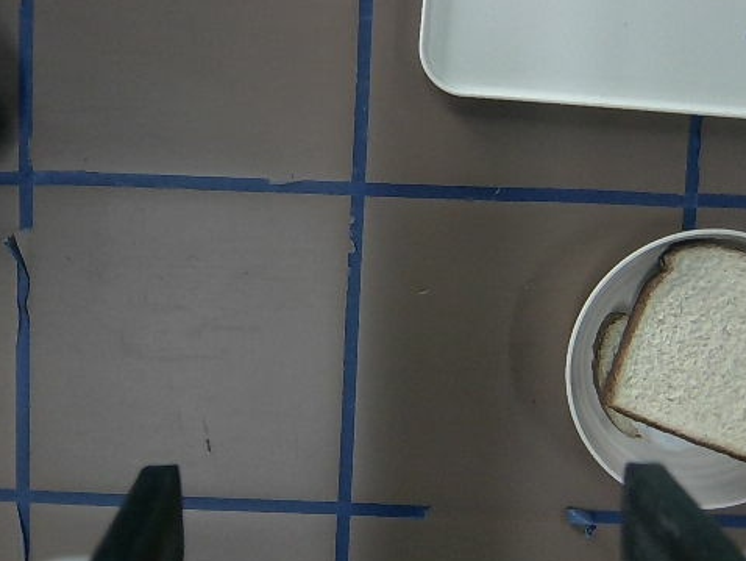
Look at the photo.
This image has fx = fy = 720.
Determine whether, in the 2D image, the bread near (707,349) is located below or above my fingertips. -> above
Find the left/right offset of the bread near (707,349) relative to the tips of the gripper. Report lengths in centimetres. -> right: 23.5
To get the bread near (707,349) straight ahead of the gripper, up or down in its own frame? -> down
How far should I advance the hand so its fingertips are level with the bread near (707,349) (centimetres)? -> 32.7
